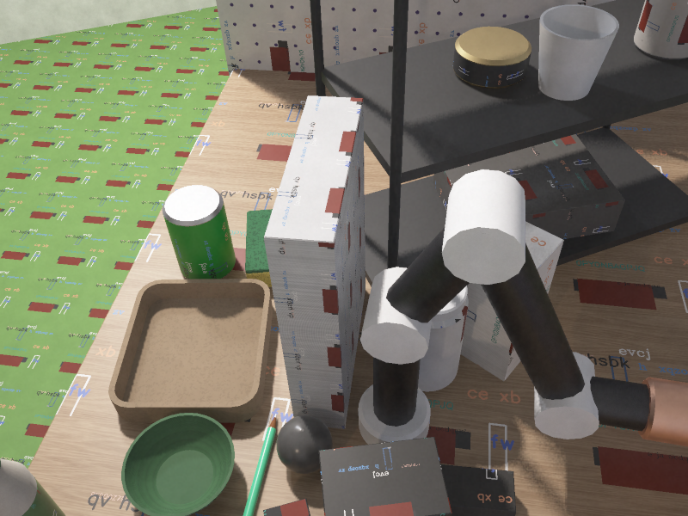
**Question:** How far would I have to move to get from the box at pixel (x=480, y=491) to the can at pixel (x=491, y=57) in a straight line?
**Answer:** About 45.0 cm

**Question:** How far away does the ball at pixel (x=303, y=444) sit from the point where this was shot?
**Answer:** About 63.1 cm

**Question:** How far does the camera sit from the can at pixel (x=491, y=57)?
**Answer:** About 71.3 cm

**Question:** How far is the spot at (x=329, y=511) from me, looking through this camera?
**Answer:** About 47.2 cm

**Question:** dist the spot at (x=135, y=390) to the ball at pixel (x=303, y=444)?
**Answer:** About 22.6 cm

**Question:** What's the camera depth reading for the spot at (x=407, y=506)?
**Answer:** About 47.3 cm

**Question:** Check: the box at pixel (x=480, y=491) nearer than 97 cm to camera? Reply YES or NO.
**Answer:** YES

**Question:** what is distance of the spot at (x=542, y=201) to the camera
**Answer:** About 83.9 cm

